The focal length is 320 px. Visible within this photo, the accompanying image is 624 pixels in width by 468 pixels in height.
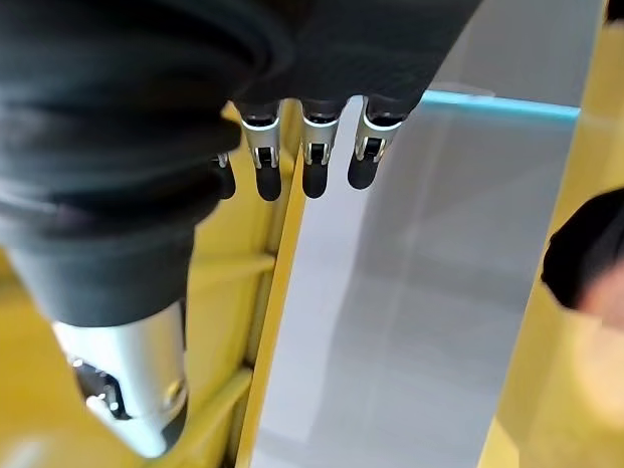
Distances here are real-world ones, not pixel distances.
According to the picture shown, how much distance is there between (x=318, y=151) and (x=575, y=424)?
0.339 metres

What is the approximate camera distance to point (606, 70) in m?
0.363

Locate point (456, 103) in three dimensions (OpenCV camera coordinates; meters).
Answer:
(0.281, -0.253, 0.648)

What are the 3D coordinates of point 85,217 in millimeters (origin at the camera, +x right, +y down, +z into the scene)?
(-37, -3, 50)

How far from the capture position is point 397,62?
77 mm

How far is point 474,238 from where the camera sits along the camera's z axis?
0.638 meters

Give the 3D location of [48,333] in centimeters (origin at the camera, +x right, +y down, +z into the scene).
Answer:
(-16.0, 6.1, 18.3)

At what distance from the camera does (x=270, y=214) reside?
1.411ft

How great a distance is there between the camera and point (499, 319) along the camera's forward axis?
62.8 centimetres

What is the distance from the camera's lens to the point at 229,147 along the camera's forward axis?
0.064 meters

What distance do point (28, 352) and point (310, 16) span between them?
228 mm

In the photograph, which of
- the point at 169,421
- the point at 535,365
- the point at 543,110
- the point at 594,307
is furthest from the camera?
the point at 543,110

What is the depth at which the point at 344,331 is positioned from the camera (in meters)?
0.682

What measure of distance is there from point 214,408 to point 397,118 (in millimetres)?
385

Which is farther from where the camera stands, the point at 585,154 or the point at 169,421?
the point at 585,154

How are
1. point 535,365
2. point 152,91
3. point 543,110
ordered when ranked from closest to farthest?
1. point 152,91
2. point 535,365
3. point 543,110

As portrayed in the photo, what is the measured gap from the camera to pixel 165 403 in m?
0.071

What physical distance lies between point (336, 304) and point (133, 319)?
647 millimetres

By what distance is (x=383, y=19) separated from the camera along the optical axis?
0.065m

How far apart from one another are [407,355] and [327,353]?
168 millimetres

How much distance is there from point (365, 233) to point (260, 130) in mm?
554

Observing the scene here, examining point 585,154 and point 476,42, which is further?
point 476,42

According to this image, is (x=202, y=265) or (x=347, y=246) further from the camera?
(x=347, y=246)
